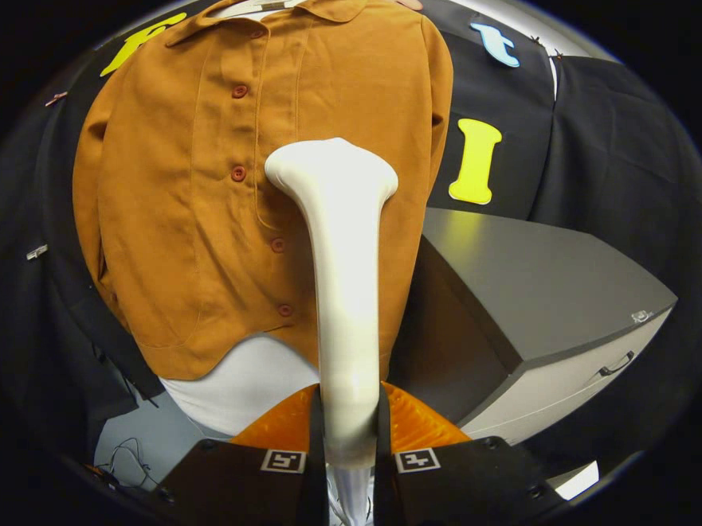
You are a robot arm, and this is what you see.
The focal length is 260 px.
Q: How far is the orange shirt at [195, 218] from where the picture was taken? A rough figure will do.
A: 0.22 m
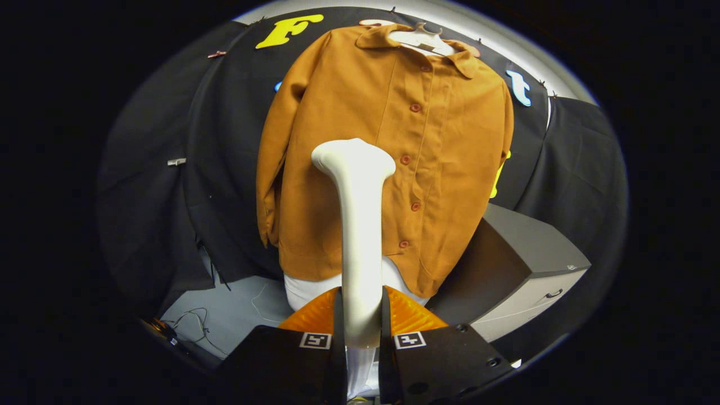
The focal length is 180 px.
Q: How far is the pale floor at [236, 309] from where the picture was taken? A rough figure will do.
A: 0.90 m
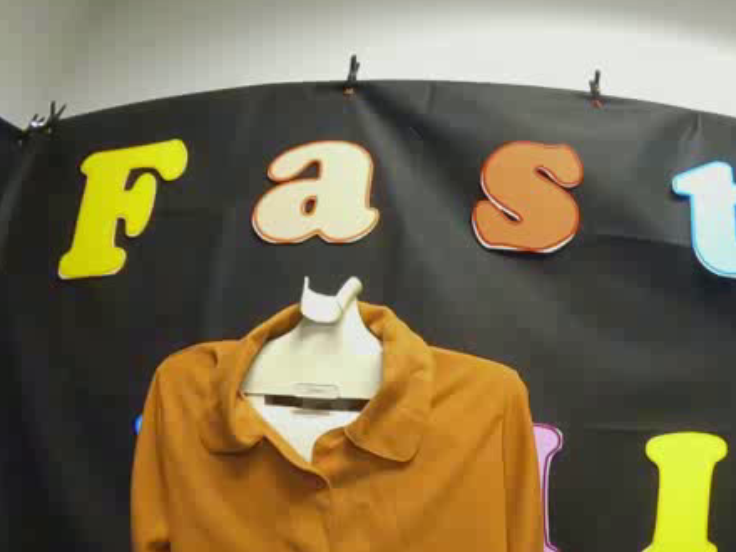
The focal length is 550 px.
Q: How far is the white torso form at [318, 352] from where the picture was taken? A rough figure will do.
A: 0.55 m
